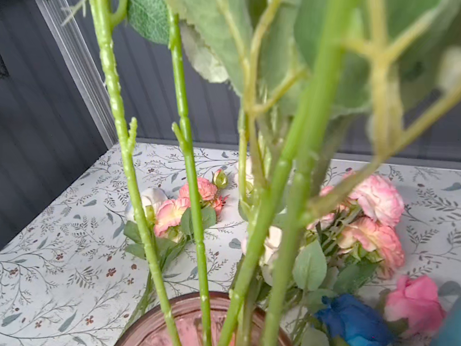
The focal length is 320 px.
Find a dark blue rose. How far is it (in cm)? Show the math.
Position in the image: (350, 320)
Edges: (350, 345), (374, 309)
Size in pixels = √((374 − 350)² + (345 − 309)²) = 43 px
Physical size ≈ 3.9 cm
Distance = focal length × physical size / size in pixels = 320 × 3.9 / 43 = 29.0 cm
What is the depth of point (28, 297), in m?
0.532
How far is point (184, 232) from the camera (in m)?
0.493
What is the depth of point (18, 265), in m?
0.605
